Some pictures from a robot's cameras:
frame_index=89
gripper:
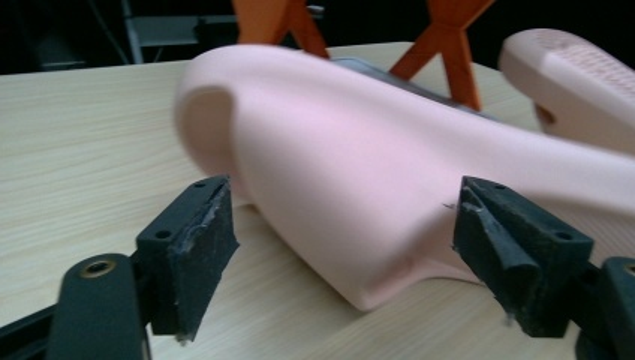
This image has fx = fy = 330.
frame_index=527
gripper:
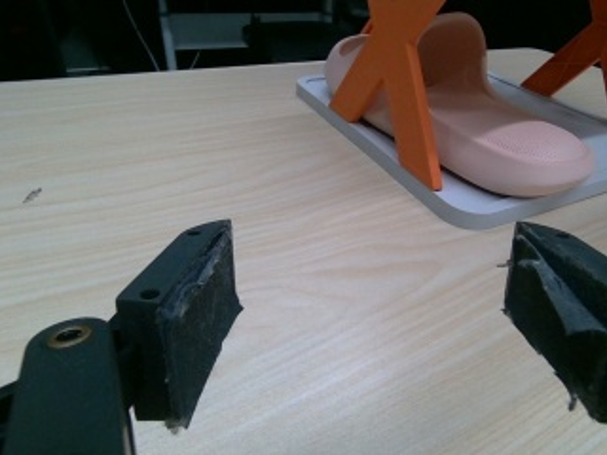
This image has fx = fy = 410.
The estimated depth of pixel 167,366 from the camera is 7.1 centimeters.
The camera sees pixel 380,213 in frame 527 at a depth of 25.1 centimeters.
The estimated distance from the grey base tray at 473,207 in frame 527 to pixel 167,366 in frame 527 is 21.2 centimeters.
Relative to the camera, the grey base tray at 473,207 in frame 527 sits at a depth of 23.9 centimeters.
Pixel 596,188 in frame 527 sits 27.0 centimeters from the camera.
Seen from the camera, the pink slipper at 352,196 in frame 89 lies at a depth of 14.9 centimeters.
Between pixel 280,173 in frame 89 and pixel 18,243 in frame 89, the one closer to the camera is pixel 280,173 in frame 89.
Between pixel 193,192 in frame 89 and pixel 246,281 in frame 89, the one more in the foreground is pixel 193,192 in frame 89.
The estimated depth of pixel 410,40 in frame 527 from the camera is 24.1 centimeters.
